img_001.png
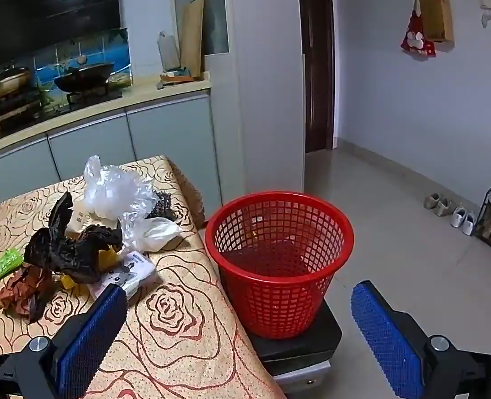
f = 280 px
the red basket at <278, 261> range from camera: 20.3 in
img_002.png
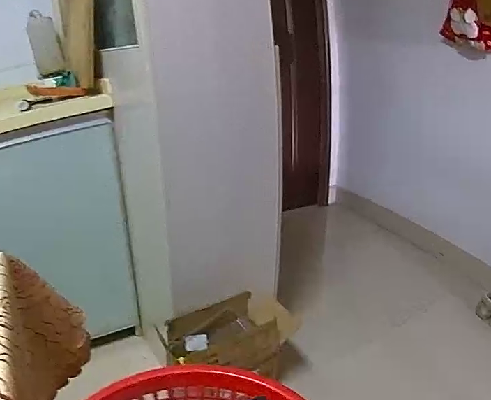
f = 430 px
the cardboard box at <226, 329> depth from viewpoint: 41.4 in
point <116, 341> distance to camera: 51.5 in
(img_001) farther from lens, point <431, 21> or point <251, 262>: point <431, 21>
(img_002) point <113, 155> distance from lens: 43.4 in
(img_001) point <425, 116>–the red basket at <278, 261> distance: 69.4 in
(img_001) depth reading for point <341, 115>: 92.8 in
